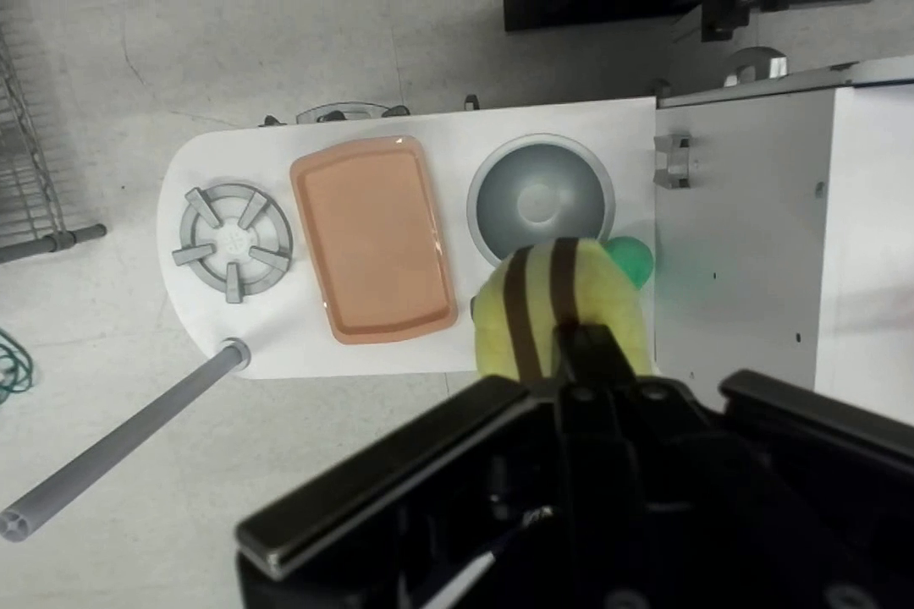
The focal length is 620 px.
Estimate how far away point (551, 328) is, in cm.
17.1
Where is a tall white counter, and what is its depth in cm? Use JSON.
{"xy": [743, 245], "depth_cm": 41.9}
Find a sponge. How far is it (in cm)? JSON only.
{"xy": [547, 296], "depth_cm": 17.6}
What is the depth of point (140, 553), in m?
1.471
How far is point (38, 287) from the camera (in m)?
1.309
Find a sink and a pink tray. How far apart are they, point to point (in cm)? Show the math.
Sink: pixel (534, 169), depth ≈ 69.5 cm
Pink tray: pixel (375, 245), depth ≈ 70.5 cm
Gap across the image ≈ 19.9 cm
Depth gap = 70.5 − 69.5 = 1.0 cm
Total distance = √(gap across the image² + depth gap²) = √(19.9² + 1.0²) = 19.9 cm
